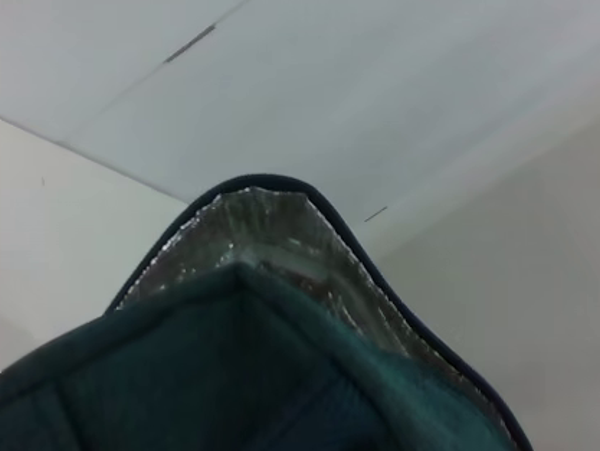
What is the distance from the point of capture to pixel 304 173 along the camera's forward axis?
997 mm

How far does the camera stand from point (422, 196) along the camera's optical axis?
142.8 centimetres

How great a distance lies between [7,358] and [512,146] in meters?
1.180

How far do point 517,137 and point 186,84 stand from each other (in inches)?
34.66

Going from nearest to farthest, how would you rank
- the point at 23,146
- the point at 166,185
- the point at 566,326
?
the point at 23,146
the point at 166,185
the point at 566,326

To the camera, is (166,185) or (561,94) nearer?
(166,185)

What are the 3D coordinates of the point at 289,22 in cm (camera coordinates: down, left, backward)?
(-15.5, 0.8, -67.9)

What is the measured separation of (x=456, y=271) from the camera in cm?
168.3

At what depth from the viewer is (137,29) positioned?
22.66 inches

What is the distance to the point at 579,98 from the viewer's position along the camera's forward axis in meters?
1.430

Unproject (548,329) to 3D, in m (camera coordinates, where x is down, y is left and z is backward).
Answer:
(0.193, -0.460, -1.641)

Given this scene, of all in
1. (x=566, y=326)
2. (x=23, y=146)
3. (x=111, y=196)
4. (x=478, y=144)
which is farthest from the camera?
(x=566, y=326)

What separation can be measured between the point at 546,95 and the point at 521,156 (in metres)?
0.302

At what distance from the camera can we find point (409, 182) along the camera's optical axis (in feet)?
4.245

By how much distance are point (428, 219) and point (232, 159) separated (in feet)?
2.737

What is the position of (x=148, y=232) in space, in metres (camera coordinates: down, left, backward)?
(0.006, 0.125, -0.723)

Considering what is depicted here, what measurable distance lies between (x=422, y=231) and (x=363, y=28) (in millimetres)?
965

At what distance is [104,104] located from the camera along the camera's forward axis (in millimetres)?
632

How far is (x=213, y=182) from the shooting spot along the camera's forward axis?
2.856 ft

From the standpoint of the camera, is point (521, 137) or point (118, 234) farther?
point (521, 137)

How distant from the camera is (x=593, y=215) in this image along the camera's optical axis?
64.75 inches

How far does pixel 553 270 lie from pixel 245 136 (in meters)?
0.997

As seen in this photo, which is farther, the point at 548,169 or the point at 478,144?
the point at 548,169
